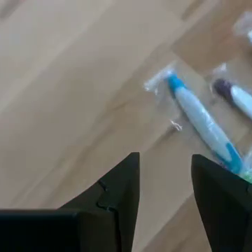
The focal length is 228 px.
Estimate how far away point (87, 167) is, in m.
0.158
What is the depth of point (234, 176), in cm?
8.0
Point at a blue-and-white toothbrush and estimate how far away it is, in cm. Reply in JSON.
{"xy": [204, 126], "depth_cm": 16.3}
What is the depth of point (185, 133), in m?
0.165
